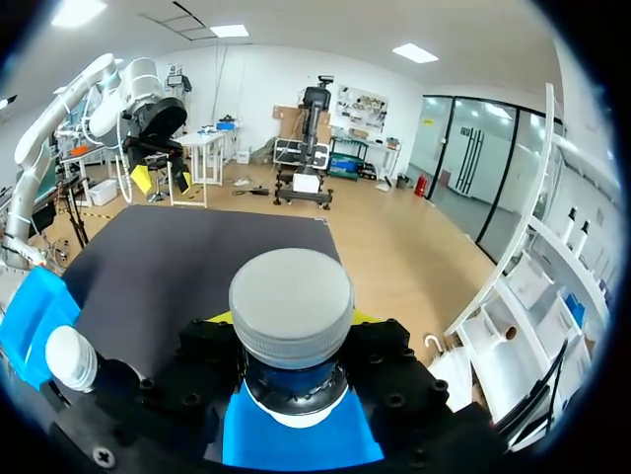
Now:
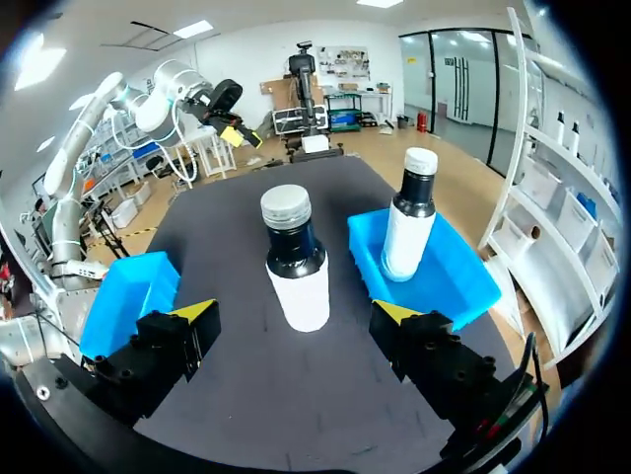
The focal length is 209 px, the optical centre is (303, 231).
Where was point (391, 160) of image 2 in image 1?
[378, 219]
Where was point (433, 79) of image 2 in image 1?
[444, 145]
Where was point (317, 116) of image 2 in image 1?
[318, 155]
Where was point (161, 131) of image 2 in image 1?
[108, 139]
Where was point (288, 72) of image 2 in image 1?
[301, 102]
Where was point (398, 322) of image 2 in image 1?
on the gripper
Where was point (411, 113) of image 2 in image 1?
[413, 174]
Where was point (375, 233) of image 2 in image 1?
hidden
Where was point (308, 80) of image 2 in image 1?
[317, 116]
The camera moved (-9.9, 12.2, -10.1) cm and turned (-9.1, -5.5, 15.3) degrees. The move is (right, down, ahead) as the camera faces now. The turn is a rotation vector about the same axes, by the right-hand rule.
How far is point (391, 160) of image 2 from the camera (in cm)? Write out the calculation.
Same point in image 1: (378, 219)
Lens distortion: too large to triangulate
Depth by eye ≈ 240.0 cm
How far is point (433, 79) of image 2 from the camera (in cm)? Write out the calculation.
Same point in image 1: (444, 145)
Lens distortion: too large to triangulate
Depth by eye ≈ 255.0 cm
